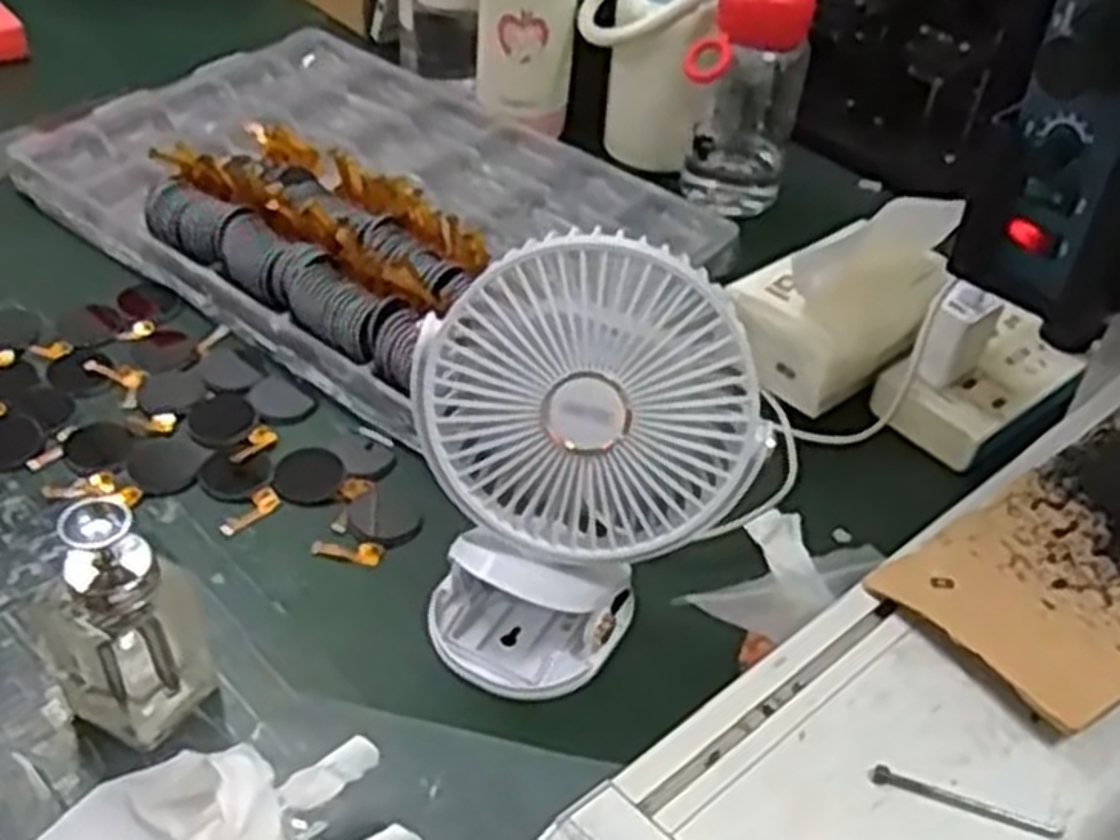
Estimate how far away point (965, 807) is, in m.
0.374
